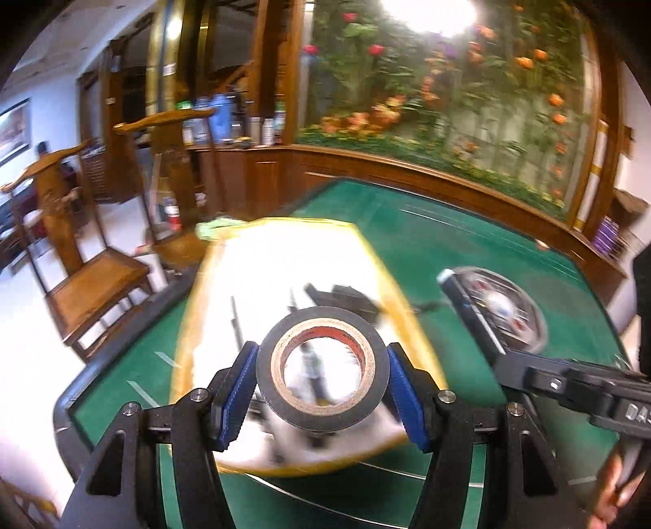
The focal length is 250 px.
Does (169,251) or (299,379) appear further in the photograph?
(169,251)

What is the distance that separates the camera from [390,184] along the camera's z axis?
1.264 meters

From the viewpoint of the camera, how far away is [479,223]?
1.873 feet

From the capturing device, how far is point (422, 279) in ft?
1.121

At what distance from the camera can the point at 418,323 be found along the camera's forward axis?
272 mm

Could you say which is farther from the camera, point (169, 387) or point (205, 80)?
point (205, 80)

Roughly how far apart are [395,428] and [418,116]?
4.621ft

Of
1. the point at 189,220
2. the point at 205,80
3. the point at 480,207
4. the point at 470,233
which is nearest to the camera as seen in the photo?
the point at 470,233

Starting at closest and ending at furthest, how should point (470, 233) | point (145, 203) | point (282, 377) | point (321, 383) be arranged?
1. point (282, 377)
2. point (321, 383)
3. point (470, 233)
4. point (145, 203)

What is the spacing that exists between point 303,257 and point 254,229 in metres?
0.081

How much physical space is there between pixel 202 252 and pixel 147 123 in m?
0.560

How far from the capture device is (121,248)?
171.7 cm

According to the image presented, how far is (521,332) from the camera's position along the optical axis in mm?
262

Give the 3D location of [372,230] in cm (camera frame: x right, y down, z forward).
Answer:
(9.5, -9.2, 45.1)

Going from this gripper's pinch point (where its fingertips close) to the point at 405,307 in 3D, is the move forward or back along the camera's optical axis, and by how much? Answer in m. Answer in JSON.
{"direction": "forward", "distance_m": 0.089}

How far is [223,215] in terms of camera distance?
41.75 inches

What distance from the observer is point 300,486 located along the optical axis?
13.3cm

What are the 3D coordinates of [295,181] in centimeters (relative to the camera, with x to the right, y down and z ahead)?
(-16.1, -61.6, 146.6)

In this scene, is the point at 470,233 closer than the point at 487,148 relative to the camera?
Yes

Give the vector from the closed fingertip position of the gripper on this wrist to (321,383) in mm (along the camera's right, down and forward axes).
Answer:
(0, 40, 41)

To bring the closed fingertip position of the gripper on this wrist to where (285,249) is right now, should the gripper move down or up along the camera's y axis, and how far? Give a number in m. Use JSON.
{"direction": "up", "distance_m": 0.077}

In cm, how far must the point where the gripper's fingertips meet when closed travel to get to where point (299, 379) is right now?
5.9

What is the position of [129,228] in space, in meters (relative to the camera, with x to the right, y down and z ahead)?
(-2.015, -0.549, 2.018)

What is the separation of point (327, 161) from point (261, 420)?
1409 mm

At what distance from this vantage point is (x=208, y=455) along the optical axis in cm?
4.9

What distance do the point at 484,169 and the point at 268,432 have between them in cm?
149.8

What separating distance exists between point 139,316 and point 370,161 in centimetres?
130.8
